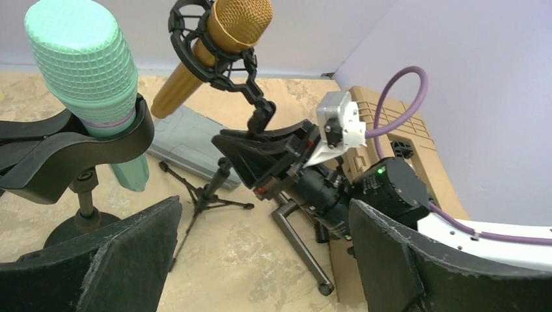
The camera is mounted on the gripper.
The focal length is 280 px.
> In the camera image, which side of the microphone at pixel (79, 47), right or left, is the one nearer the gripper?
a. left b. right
b.
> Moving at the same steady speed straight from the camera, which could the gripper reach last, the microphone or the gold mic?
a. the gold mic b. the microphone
a.
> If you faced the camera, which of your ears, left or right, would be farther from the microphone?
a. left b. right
a.
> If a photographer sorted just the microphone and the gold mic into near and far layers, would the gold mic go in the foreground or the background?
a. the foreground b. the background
b.
